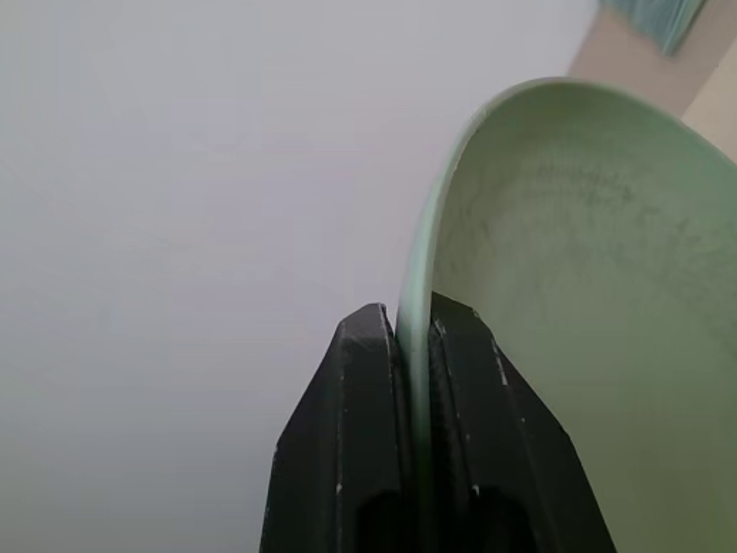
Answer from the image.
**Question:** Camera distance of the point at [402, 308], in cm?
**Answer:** The depth is 8.2 centimeters.

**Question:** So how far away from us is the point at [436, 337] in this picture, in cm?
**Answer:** Around 7.6 centimeters.

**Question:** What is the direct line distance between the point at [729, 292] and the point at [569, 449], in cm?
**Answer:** Approximately 15.2 centimeters.

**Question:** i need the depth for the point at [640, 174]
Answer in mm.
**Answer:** About 170 millimeters from the camera.

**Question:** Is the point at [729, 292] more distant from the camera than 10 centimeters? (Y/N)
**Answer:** Y.

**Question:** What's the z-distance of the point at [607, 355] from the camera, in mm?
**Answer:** I'd say 148 millimeters.

